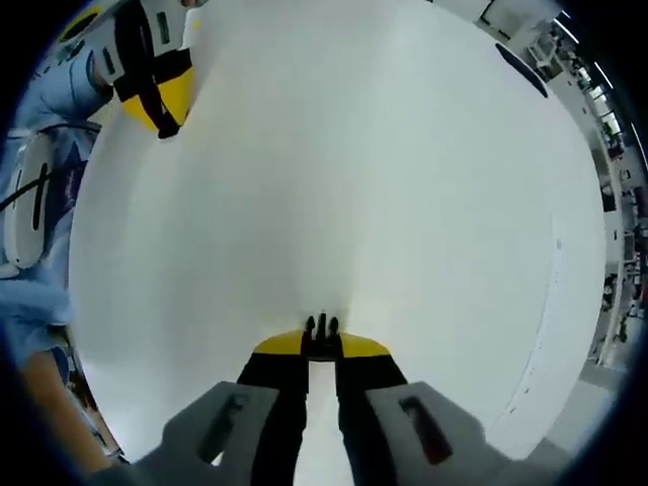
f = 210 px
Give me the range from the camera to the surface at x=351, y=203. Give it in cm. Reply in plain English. The distance from the camera to the surface at x=351, y=203 is 12.7 cm.
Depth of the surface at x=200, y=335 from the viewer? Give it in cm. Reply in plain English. Relative to the camera, the surface at x=200, y=335 sits at a depth of 11.6 cm.
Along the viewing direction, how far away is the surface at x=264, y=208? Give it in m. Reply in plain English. In this image, the depth of the surface at x=264, y=208 is roughly 0.124 m.
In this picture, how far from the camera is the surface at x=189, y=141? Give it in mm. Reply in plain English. In this image, the depth of the surface at x=189, y=141 is roughly 124 mm.
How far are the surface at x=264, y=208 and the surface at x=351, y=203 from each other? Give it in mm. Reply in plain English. The segment joining the surface at x=264, y=208 and the surface at x=351, y=203 has a length of 53 mm.
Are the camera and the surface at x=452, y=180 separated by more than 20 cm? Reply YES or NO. NO
